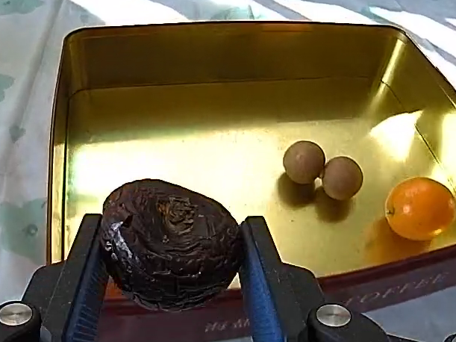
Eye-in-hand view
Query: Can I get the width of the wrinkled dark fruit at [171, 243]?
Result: I'd put it at 33mm.
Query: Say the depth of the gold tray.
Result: Estimated at 300mm.
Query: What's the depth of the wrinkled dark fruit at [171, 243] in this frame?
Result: I'd say 102mm.
